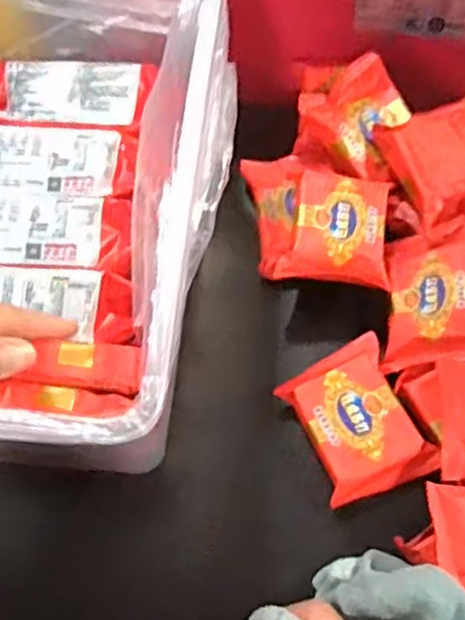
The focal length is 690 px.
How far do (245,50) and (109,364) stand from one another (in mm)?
311

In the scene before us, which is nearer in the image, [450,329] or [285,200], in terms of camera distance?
[450,329]

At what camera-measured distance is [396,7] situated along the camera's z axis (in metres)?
0.503

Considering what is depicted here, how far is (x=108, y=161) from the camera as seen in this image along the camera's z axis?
444 mm

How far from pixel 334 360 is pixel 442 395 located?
0.068 metres

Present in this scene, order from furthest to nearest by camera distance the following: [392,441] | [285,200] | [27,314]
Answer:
[285,200], [392,441], [27,314]

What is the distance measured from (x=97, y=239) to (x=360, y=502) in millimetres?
220

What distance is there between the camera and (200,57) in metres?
0.370

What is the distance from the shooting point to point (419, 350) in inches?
16.27

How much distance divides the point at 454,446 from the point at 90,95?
31.1 centimetres

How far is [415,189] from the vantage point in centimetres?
45.5

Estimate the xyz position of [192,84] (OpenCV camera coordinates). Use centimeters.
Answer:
(-1.9, -10.8, 36.1)

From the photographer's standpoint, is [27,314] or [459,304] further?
[459,304]

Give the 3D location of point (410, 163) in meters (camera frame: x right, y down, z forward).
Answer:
(0.115, -0.092, 0.457)

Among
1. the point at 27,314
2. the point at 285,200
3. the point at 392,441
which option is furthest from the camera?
the point at 285,200

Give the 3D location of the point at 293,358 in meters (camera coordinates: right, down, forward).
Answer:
(0.040, 0.032, 0.442)

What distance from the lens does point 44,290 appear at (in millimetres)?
397

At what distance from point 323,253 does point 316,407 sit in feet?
0.316

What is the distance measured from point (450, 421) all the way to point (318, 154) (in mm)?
217

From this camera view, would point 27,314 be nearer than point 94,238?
Yes

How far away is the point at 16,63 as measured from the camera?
1.572 feet

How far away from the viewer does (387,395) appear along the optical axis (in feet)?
1.323

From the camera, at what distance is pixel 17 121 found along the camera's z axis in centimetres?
46.5
